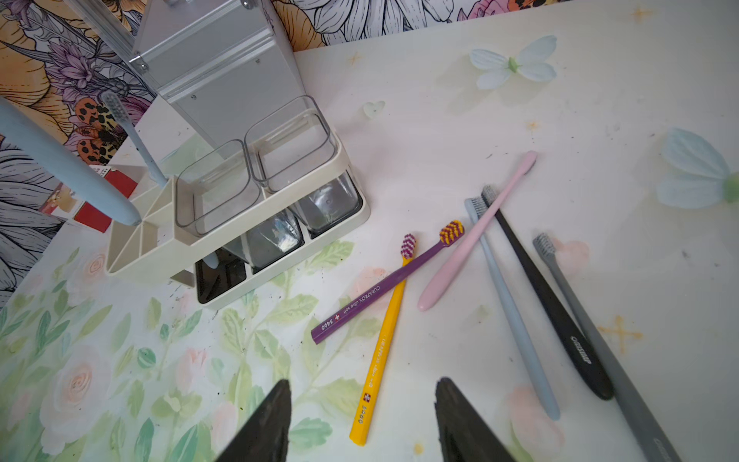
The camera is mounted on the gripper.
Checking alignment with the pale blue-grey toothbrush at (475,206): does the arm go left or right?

Right, that's it.

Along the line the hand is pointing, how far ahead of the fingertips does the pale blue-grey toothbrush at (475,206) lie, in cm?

19.3 cm forward.

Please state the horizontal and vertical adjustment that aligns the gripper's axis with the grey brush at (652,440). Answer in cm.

It's 18.8 cm to the right and 9.5 cm down in the gripper's frame.

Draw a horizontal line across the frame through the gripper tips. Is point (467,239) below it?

No.

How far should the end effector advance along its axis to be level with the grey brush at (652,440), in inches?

Around 1.4 in to go.

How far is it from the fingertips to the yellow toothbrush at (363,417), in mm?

About 147 mm straight-line.

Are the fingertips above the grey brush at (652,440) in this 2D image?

Yes.

